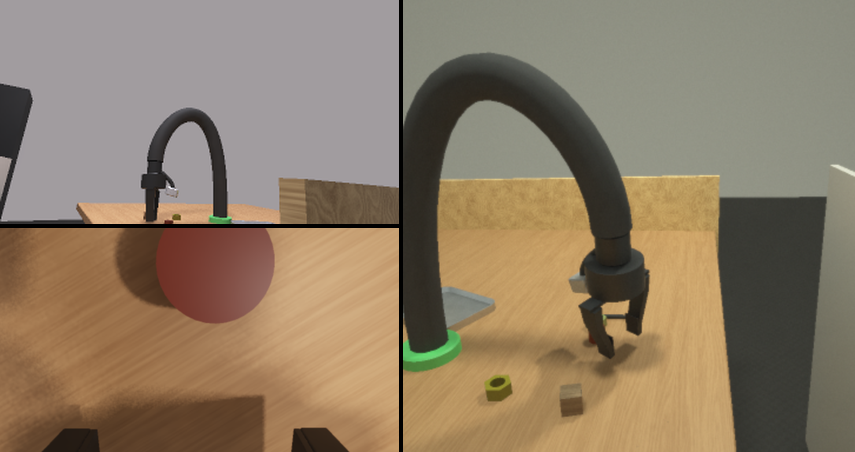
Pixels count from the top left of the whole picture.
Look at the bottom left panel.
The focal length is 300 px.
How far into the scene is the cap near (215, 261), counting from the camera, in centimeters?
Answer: Maybe 6.9 centimeters.
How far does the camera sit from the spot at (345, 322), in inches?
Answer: Maybe 4.0 inches.
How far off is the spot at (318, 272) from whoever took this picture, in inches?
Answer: Around 3.8 inches.
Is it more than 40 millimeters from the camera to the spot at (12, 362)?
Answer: yes
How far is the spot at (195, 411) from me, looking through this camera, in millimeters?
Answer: It's 102 millimeters away.
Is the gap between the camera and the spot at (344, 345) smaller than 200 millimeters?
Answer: yes
